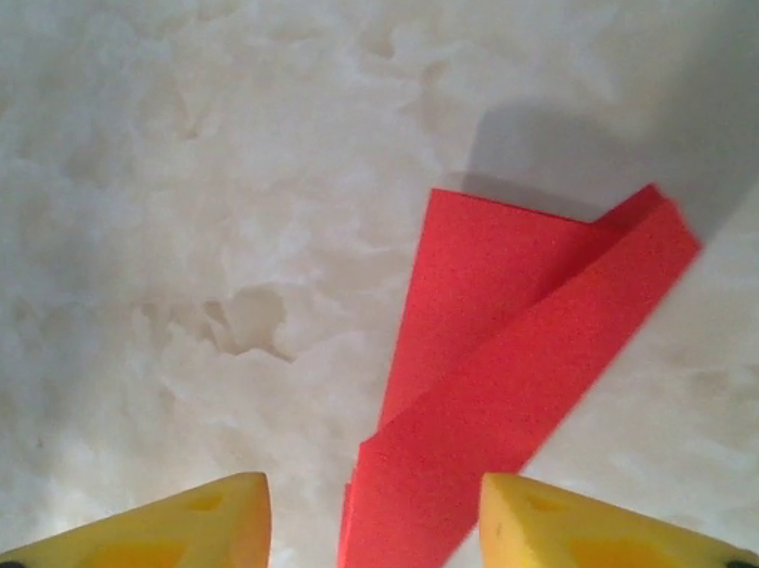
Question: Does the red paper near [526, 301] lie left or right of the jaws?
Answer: Right.

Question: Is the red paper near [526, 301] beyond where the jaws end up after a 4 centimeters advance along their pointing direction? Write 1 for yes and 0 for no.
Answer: 1

